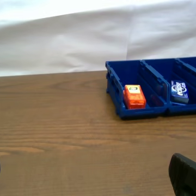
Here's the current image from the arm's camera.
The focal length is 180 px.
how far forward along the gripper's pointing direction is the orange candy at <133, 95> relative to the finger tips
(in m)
0.286 metres
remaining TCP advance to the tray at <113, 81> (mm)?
333 millimetres
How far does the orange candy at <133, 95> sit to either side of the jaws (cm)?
right 9.8 centimetres
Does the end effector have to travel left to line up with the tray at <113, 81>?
no
